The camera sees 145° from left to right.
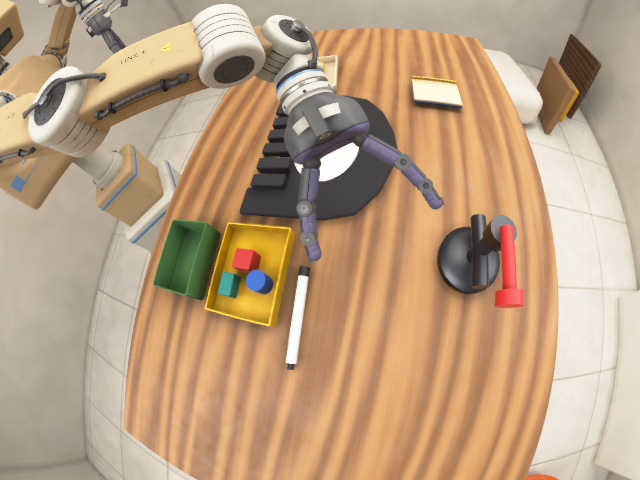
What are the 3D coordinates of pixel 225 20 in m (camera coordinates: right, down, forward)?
(-0.088, -0.204, 0.160)

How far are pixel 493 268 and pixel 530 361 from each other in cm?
16.9

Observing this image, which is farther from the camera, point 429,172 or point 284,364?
point 429,172

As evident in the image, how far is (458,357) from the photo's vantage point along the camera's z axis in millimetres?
296

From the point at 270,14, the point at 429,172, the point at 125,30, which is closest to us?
the point at 429,172

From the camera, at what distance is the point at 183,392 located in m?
0.348

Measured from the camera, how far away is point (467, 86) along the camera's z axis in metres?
0.472

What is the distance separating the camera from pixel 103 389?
3.882 feet

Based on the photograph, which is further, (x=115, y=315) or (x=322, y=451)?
(x=115, y=315)

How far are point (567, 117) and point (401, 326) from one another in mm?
2511

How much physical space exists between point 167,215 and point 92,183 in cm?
175.7

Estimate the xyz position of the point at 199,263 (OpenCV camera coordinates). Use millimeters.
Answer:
(-202, 39, 389)

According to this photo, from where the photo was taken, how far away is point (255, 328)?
1.213ft

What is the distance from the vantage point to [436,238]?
1.196ft

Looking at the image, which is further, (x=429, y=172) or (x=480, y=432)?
(x=429, y=172)

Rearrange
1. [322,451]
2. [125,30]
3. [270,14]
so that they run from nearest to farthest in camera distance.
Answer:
[322,451] → [125,30] → [270,14]

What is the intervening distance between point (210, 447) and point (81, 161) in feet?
2.553

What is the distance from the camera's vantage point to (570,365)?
0.738m

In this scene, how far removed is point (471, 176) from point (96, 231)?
7.746 ft

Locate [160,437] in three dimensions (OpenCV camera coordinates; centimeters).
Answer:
(-31.5, 39.0, 31.8)

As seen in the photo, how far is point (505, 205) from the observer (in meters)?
0.357

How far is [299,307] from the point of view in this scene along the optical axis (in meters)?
0.353

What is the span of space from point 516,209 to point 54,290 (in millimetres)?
2460
